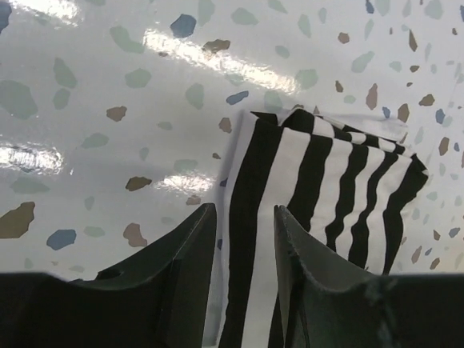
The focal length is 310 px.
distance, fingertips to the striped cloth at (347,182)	12.5 cm.
